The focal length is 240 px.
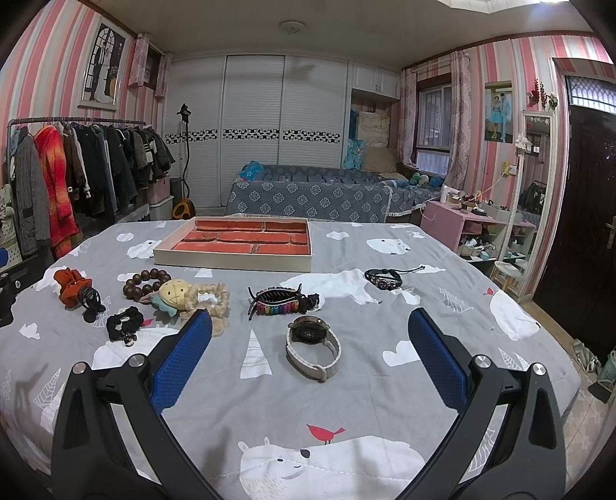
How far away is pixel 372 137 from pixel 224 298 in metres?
4.059

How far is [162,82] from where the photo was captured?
246.5 cm

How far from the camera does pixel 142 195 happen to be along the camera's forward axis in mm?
2289

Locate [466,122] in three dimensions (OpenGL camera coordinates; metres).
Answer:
(1.756, 1.346, -1.939)

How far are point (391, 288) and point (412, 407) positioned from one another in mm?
237

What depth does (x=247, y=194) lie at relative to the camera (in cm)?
170.2

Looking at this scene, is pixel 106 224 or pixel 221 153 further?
pixel 221 153

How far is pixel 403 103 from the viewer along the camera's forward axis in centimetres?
311.1

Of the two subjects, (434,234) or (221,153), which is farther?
(221,153)

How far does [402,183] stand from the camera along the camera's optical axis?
9.148 feet

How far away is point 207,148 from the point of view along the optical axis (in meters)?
3.294

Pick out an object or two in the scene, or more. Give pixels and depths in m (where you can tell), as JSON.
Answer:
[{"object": "pink side table", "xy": [462, 219], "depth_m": 1.538}, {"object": "black cord bracelet", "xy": [383, 277]}, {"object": "multicolour bracelet", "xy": [283, 302]}, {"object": "beige-strap watch", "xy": [314, 346], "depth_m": 0.271}]

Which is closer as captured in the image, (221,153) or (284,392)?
(284,392)

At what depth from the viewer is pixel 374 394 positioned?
203 mm

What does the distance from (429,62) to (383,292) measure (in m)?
3.773

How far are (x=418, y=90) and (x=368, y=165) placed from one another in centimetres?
161.8

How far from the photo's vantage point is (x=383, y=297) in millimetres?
371

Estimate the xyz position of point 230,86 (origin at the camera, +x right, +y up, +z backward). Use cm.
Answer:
(-118.9, 245.3, -295.4)
